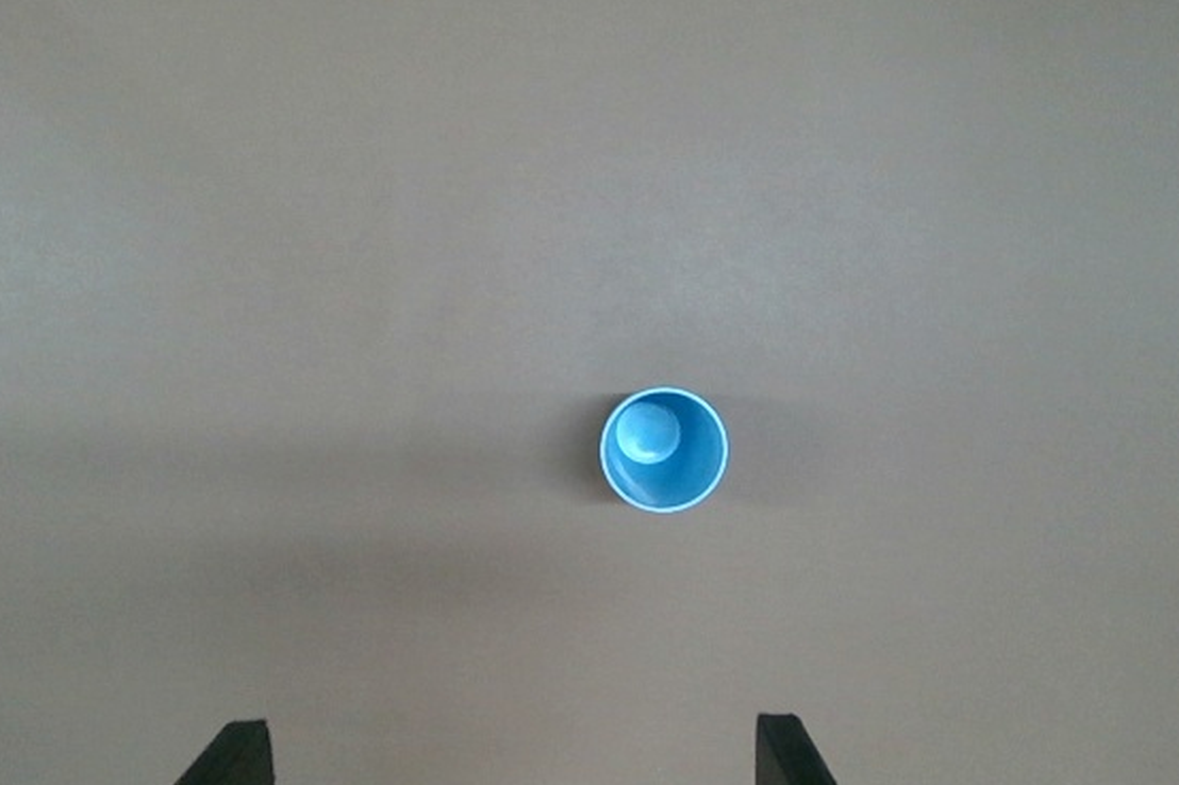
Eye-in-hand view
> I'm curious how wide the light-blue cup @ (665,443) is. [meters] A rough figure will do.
I'd estimate 0.09 m.
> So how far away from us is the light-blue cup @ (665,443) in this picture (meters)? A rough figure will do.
Its depth is about 0.61 m.
